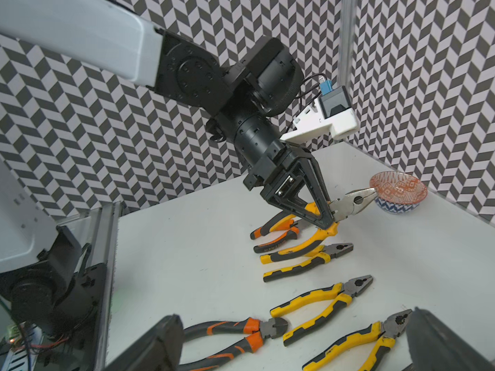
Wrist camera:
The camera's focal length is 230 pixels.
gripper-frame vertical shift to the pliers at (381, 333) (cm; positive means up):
-22.3
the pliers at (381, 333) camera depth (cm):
32.1
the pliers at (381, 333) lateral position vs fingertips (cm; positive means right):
13.7
